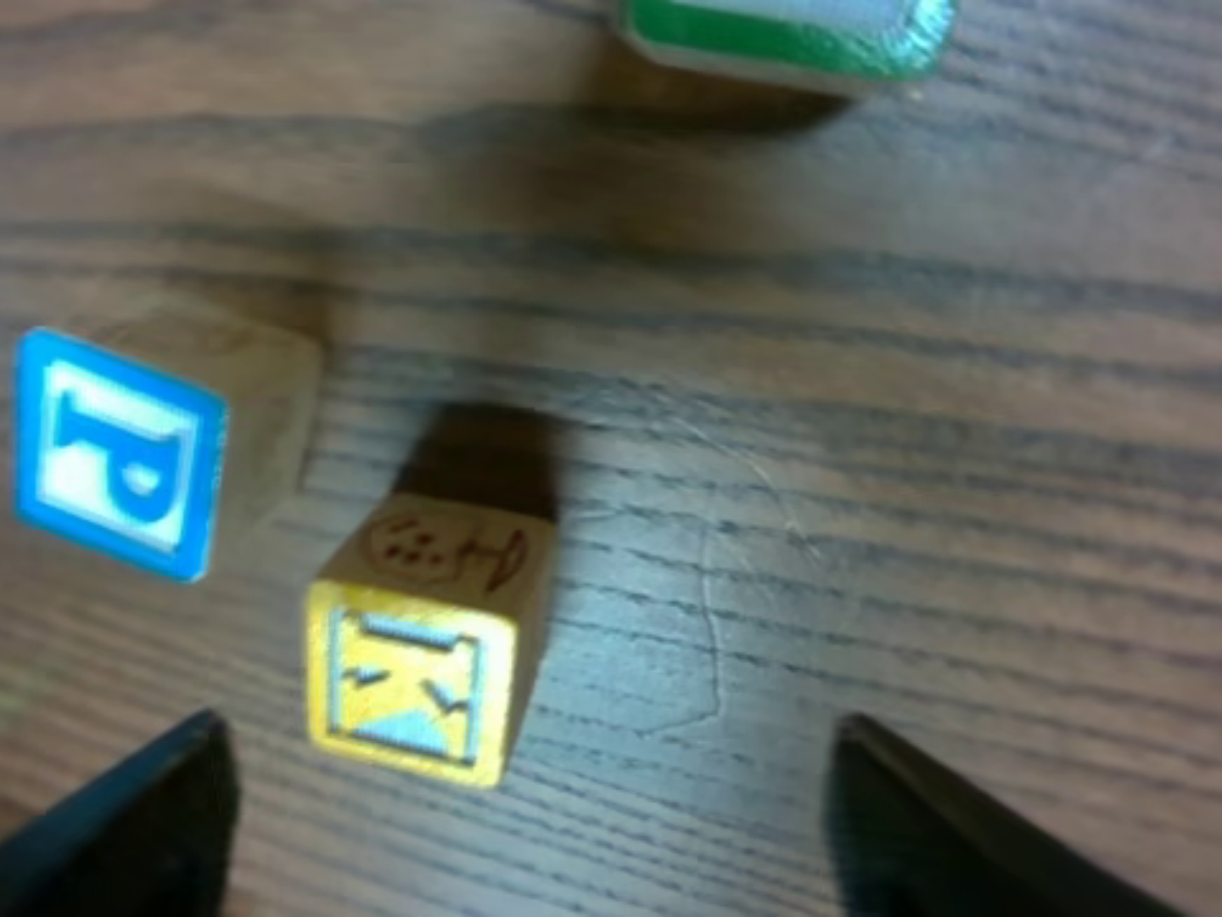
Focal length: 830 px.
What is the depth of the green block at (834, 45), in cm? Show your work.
Real size ≈ 2.8 cm
Edge pixels: (640, 45), (943, 45)
Size in the image = 943 - 640 = 303 px
Depth = focal length × real size / size in the image = 830 × 2.8 / 303 = 7.7 cm
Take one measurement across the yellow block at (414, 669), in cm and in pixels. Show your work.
Real size ≈ 4.0 cm
Edge pixels: (393, 765), (451, 504)
Size in the image = √((451 - 393)² + (765 - 504)²) = 267 px
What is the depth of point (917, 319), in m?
0.113
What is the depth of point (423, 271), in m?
0.125
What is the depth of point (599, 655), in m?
0.143
